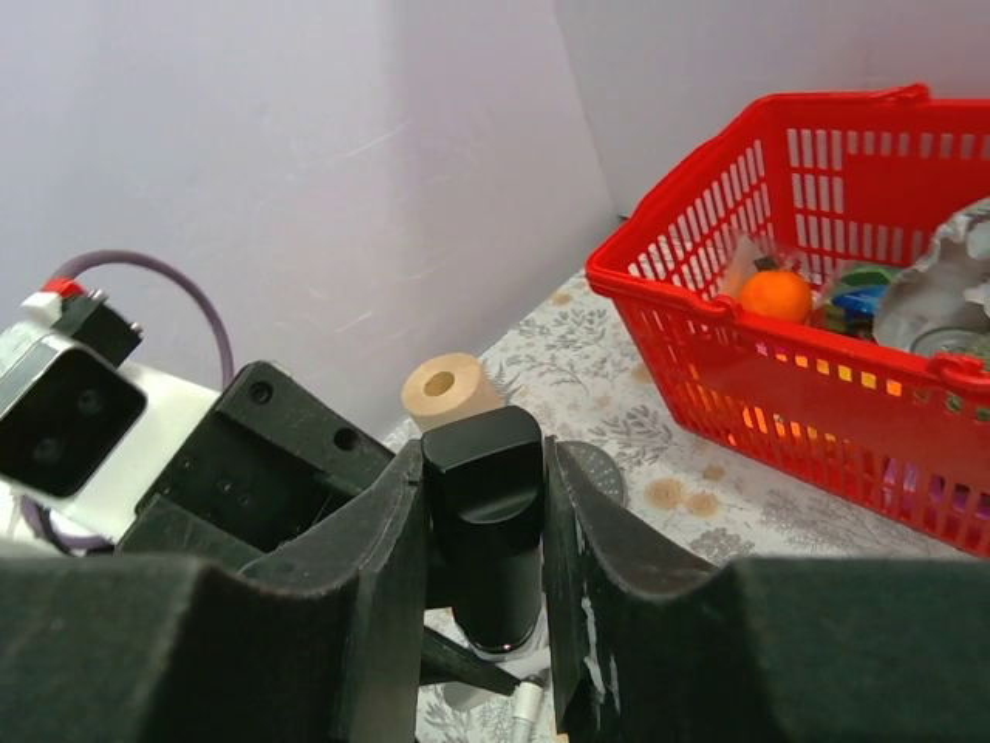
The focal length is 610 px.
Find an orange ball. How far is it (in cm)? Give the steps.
Location: (778, 294)
Opposite edges: (744, 286), (810, 300)
Apparent size = √((810 − 744)² + (300 − 286)²) = 67 px
Actual size ≈ 6.7 cm
Depth = focal length × actual size / apparent size = 610 × 6.7 / 67 = 61.0 cm
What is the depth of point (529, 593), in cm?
15.5
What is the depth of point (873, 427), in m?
0.438
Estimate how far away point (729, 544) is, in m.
0.570
